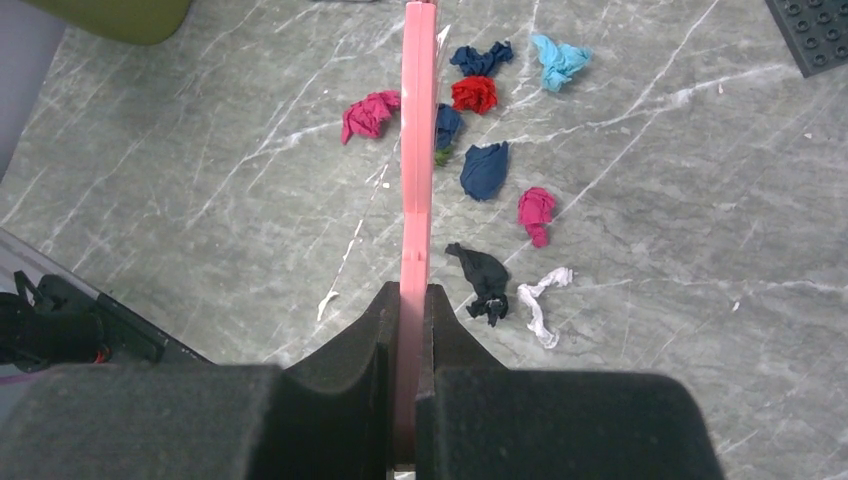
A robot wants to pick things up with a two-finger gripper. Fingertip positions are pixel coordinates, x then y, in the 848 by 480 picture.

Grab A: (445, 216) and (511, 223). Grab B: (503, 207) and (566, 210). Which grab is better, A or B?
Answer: B

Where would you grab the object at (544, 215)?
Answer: [[503, 211], [563, 219]]

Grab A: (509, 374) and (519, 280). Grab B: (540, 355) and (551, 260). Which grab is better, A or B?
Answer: B

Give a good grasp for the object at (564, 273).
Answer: [[532, 347], [566, 261]]

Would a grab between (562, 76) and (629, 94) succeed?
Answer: No

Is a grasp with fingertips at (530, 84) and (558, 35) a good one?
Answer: Yes

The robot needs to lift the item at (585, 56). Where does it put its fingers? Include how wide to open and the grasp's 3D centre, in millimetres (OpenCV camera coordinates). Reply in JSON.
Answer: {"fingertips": [[527, 58], [591, 75]], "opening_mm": 62, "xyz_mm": [119, -160, 404]}

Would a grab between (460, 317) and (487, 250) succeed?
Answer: Yes

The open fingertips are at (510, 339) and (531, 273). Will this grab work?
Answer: No

